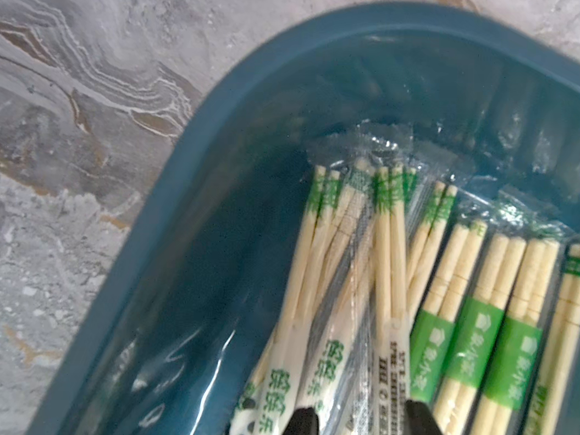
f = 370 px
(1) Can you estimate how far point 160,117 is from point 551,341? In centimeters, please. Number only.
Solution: 15.4
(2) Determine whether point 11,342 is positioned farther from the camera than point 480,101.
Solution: yes
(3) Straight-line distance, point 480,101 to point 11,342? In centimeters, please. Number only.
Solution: 16.4
